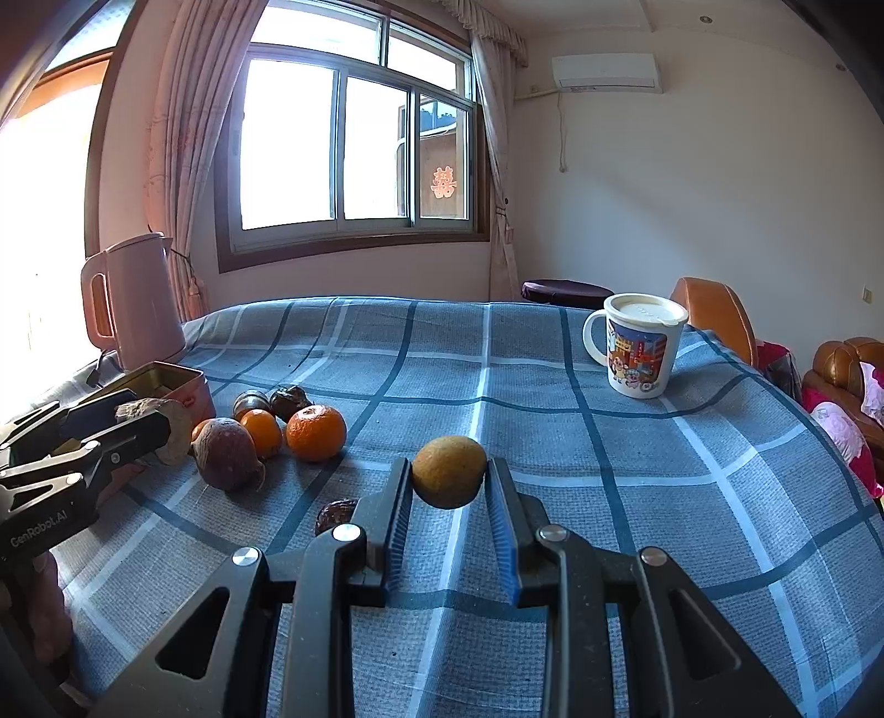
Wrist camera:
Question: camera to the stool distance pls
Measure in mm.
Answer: 1863 mm.

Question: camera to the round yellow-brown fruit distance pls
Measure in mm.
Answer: 109 mm.

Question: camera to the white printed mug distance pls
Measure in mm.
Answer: 288 mm.

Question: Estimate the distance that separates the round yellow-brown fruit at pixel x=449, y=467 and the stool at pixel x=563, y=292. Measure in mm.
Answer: 1961 mm.

